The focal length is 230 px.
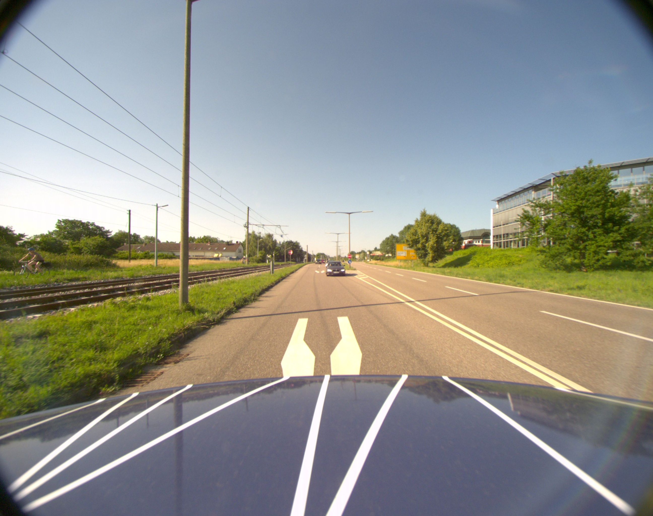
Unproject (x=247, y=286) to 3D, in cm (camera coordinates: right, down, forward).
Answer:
(-422, 138, 1210)

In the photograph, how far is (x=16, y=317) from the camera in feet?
17.9

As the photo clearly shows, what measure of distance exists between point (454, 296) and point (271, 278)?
12.7 metres

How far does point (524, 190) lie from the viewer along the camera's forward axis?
47736mm

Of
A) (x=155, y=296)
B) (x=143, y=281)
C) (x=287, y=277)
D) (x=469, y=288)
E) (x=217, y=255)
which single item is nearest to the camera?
(x=155, y=296)

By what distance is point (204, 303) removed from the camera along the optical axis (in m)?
7.02

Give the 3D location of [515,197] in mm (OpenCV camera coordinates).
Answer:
(42201, -14112, 51681)

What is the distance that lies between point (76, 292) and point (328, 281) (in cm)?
1408

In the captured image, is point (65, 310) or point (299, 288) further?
point (299, 288)

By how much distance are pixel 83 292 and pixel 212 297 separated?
530 centimetres

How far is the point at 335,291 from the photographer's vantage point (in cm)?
1235

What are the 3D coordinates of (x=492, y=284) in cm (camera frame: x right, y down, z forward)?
(992, 145, 1382)

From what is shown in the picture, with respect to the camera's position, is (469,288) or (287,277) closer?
(469,288)

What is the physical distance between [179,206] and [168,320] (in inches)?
113

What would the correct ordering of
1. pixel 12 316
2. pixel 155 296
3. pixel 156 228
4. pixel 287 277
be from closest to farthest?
pixel 12 316
pixel 155 296
pixel 287 277
pixel 156 228

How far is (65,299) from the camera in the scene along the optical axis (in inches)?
291

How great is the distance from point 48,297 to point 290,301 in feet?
26.7

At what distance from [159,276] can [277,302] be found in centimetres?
1234

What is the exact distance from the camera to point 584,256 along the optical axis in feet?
70.1

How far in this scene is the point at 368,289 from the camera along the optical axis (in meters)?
13.0

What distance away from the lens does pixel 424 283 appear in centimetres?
1590

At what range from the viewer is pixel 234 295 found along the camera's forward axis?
31.2ft

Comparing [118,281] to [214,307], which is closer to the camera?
[214,307]
